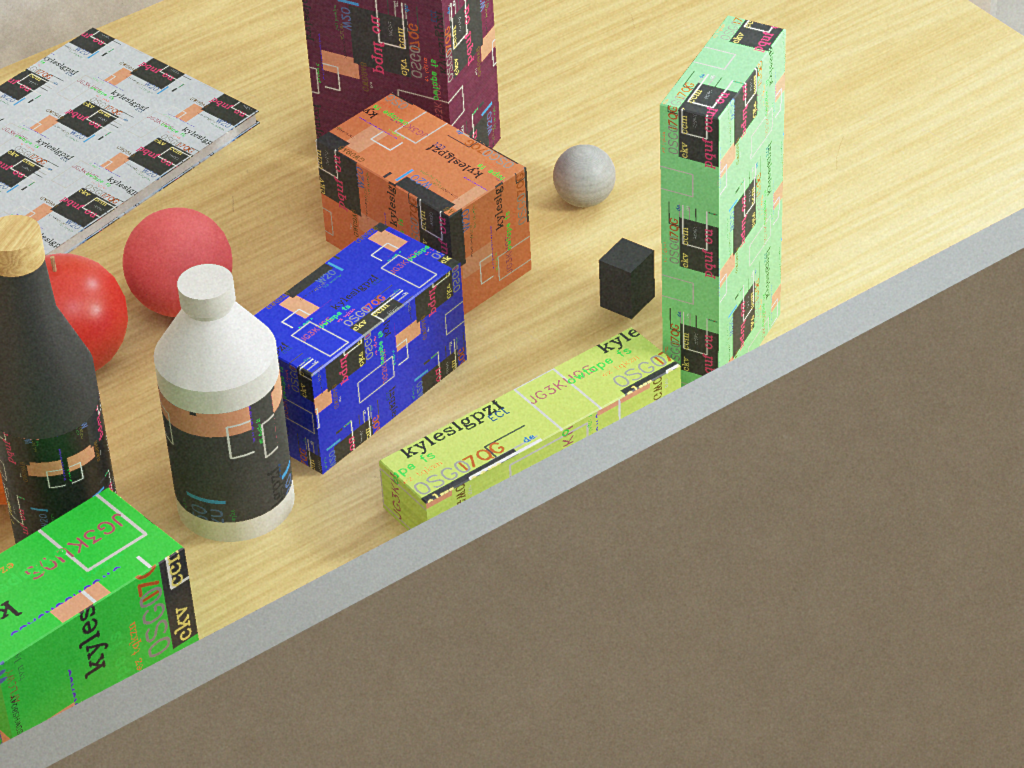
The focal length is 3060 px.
* **the box @ (x=723, y=198) observed depth:** 1.7 metres
* **true distance the box @ (x=723, y=198) to the bottle @ (x=44, y=393):** 0.4 metres
* **the bottle @ (x=44, y=393) z-depth:** 1.6 metres
* **the spot at (x=727, y=651) range from camera:** 1.3 metres
* **Euclidean the spot at (x=727, y=651)–the block @ (x=627, y=278):** 0.5 metres
* **the block @ (x=627, y=278)/the spot at (x=760, y=693) closer to camera:** The spot at (x=760, y=693)
* **the spot at (x=581, y=259) or the spot at (x=32, y=386) farther away:** The spot at (x=581, y=259)
